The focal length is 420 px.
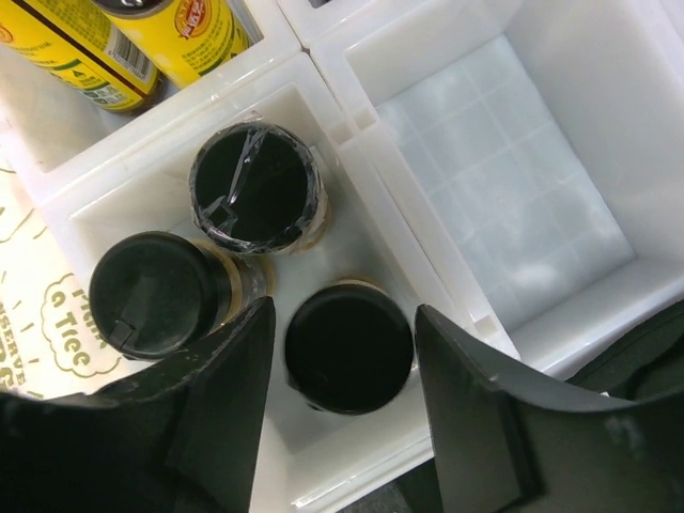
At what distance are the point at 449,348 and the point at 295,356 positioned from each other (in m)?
0.05

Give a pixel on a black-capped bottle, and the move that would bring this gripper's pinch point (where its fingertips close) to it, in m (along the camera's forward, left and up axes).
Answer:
[347,346], offset (-0.022, -0.002, -0.007)

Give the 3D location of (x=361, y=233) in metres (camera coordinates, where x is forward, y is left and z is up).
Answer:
(0.232, -0.009, 0.015)

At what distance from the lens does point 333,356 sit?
12.7 cm

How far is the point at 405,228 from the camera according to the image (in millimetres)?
155

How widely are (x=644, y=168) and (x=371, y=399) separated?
6.46 inches

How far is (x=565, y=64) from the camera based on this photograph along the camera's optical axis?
0.20 m

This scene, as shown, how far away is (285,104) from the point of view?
16.0 cm

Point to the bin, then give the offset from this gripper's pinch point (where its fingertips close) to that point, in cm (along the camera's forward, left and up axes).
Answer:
(502, 160), offset (8.0, -8.8, 7.4)

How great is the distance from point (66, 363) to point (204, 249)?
0.11 meters

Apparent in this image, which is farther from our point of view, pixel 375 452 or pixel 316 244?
pixel 316 244

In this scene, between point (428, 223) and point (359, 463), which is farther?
point (359, 463)

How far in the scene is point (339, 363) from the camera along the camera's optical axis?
127 mm

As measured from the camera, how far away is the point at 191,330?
12.8 centimetres

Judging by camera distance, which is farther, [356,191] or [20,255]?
[20,255]

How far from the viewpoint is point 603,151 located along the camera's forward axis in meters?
0.21

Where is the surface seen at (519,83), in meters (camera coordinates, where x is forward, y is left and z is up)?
(0.229, -0.096, 0.098)

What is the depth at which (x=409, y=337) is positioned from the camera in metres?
0.13

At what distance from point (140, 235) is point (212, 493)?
81 mm
